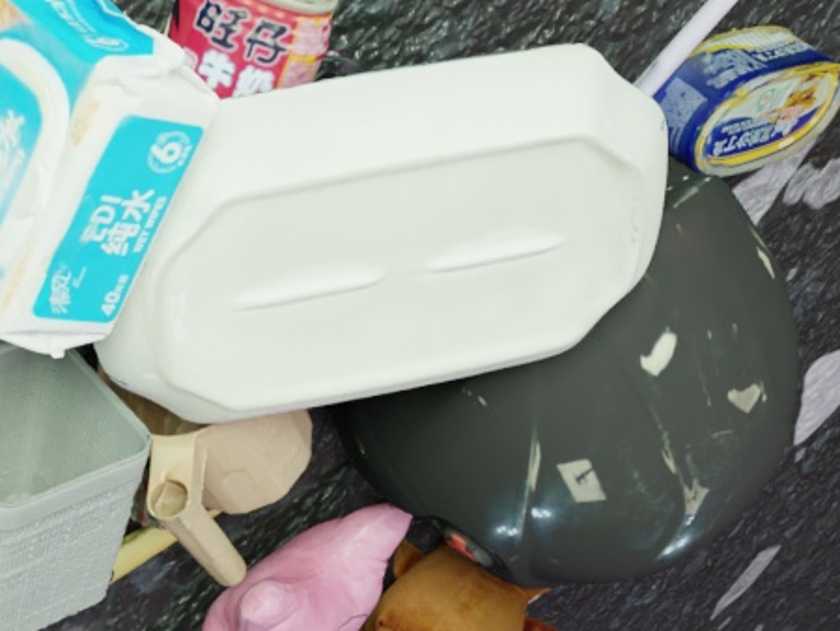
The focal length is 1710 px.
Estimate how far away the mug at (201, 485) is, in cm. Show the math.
Edges: (114, 382), (114, 580)
True size ≈ 9.8 cm
Size in pixels = 580 - 382 = 198 px
Distance from the camera = focal length * true size / size in pixels = 1710 * 9.8 / 198 = 84.6 cm
